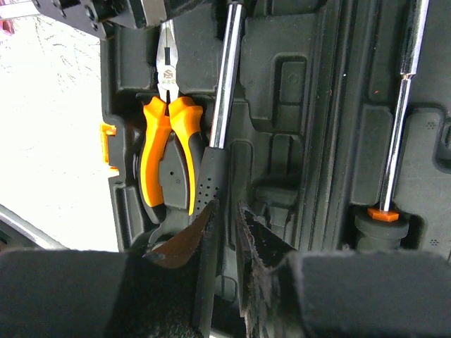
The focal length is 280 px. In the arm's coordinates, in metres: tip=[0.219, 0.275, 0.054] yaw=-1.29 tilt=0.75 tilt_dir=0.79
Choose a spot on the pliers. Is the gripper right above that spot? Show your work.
Pliers: at (179, 116)
Spot straight below the gripper: (249, 189)
Gap right in the image: about -0.042 m
Gap up in the image: about 0.047 m
Image right, in the arm's axes = (cos(yaw), sin(yaw)) = (cos(-1.29), sin(-1.29)) = (0.277, -0.961)
Image up, in the arm's axes = (-sin(yaw), cos(yaw)) = (0.961, 0.277)
Move = gap right * image right + gap up * image up = -0.042 * (0.277, -0.961) + 0.047 * (0.961, 0.277) = (0.034, 0.053) m
Target = tip + move = (0.219, 0.275) + (0.034, 0.053) = (0.253, 0.328) m
Length of the move = sqrt(0.034^2 + 0.053^2) = 0.063 m
Lined up (within 0.02 m)? 0.063 >= 0.02, so no
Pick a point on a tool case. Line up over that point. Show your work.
Tool case: at (318, 79)
Spot straight below the gripper: (249, 189)
Gap right in the image: about 0.042 m
Gap up in the image: about 0.066 m
Image right, in the arm's axes = (cos(yaw), sin(yaw)) = (cos(-1.29), sin(-1.29)) = (0.277, -0.961)
Image up, in the arm's axes = (-sin(yaw), cos(yaw)) = (0.961, 0.277)
Move = gap right * image right + gap up * image up = 0.042 * (0.277, -0.961) + 0.066 * (0.961, 0.277) = (0.075, -0.022) m
Target = tip + move = (0.219, 0.275) + (0.075, -0.022) = (0.294, 0.253) m
Length of the move = sqrt(0.075^2 + (-0.022)^2) = 0.078 m
Lined up already (within 0.02 m)? 0.078 >= 0.02, so no
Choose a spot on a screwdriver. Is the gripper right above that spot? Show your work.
Screwdriver: at (382, 228)
Spot straight below the gripper: (249, 189)
Gap right in the image: about 0.076 m
Gap up in the image: about -0.005 m
Image right, in the arm's axes = (cos(yaw), sin(yaw)) = (cos(-1.29), sin(-1.29)) = (0.277, -0.961)
Image up, in the arm's axes = (-sin(yaw), cos(yaw)) = (0.961, 0.277)
Move = gap right * image right + gap up * image up = 0.076 * (0.277, -0.961) + (-0.005) * (0.961, 0.277) = (0.016, -0.074) m
Target = tip + move = (0.219, 0.275) + (0.016, -0.074) = (0.235, 0.201) m
Length of the move = sqrt(0.016^2 + (-0.074)^2) = 0.076 m
Lined up (within 0.02 m)? 0.076 >= 0.02, so no
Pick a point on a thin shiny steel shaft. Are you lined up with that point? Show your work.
Thin shiny steel shaft: at (235, 13)
Spot straight below the gripper: (249, 189)
Gap right in the image: about -0.003 m
Gap up in the image: about 0.101 m
Image right, in the arm's axes = (cos(yaw), sin(yaw)) = (cos(-1.29), sin(-1.29)) = (0.277, -0.961)
Image up, in the arm's axes = (-sin(yaw), cos(yaw)) = (0.961, 0.277)
Move = gap right * image right + gap up * image up = -0.003 * (0.277, -0.961) + 0.101 * (0.961, 0.277) = (0.096, 0.031) m
Target = tip + move = (0.219, 0.275) + (0.096, 0.031) = (0.315, 0.306) m
Length of the move = sqrt(0.096^2 + 0.031^2) = 0.101 m
Lined up (within 0.02 m)? 0.101 >= 0.02, so no
